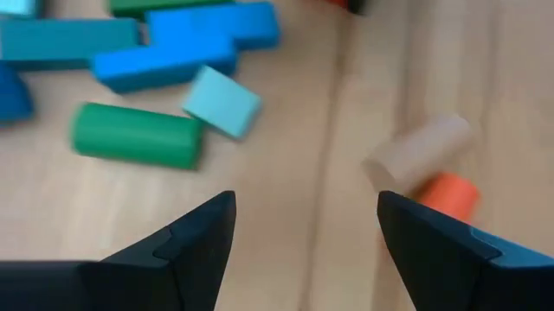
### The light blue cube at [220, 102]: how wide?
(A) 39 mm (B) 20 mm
(A)

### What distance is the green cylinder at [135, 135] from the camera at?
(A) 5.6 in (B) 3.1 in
(A)

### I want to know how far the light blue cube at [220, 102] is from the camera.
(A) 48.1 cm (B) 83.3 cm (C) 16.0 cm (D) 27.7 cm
(C)

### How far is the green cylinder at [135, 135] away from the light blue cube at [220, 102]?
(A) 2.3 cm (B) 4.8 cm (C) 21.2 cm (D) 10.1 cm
(B)

